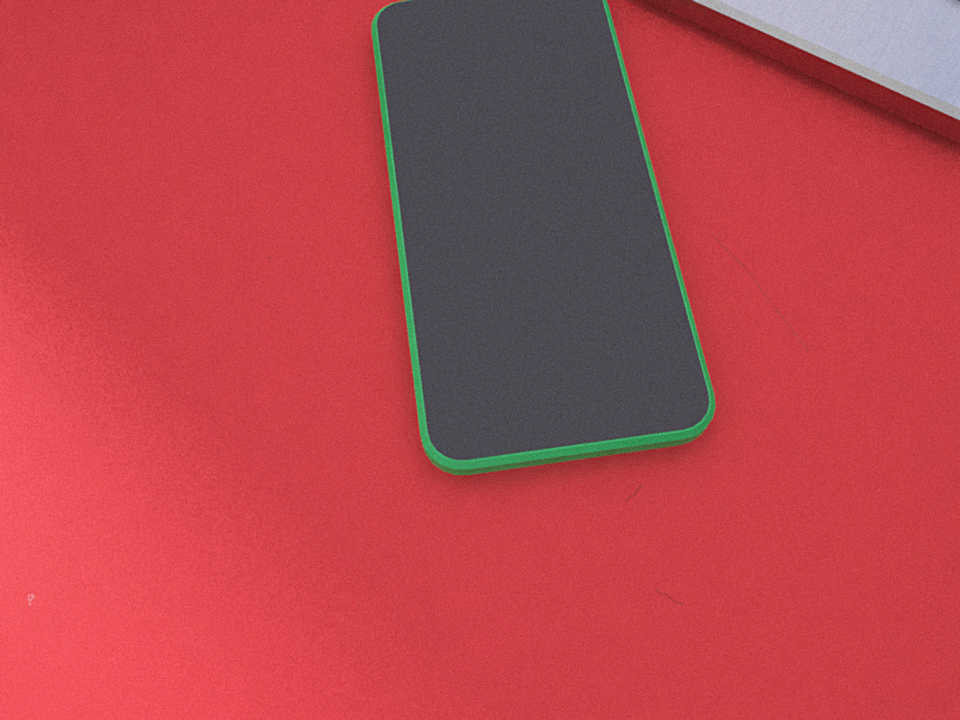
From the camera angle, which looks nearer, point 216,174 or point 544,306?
point 544,306

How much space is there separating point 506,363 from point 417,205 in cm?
5.5

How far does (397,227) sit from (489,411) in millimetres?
62

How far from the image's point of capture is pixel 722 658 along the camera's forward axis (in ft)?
0.666

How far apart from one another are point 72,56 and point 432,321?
0.515 feet

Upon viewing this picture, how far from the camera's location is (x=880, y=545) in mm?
213

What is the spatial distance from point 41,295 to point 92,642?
9.9cm

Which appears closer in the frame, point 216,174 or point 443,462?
point 443,462

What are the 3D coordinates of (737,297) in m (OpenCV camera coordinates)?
(0.073, -0.018, 0.242)

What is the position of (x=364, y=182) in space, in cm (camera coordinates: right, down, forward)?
(-3.5, -5.3, 25.9)

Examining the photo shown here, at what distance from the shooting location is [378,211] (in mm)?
254

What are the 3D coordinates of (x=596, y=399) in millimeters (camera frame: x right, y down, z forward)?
(30, 10, 221)

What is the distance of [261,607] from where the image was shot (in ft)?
0.684

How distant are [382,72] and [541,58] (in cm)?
5.0

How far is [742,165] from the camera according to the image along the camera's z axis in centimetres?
26.0

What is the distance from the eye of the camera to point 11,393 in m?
0.232

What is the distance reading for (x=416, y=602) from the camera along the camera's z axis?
209 millimetres

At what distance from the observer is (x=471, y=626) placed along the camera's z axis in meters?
0.206

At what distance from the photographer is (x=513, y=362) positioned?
0.739 ft

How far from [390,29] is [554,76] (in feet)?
0.180

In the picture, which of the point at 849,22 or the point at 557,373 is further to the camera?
the point at 849,22
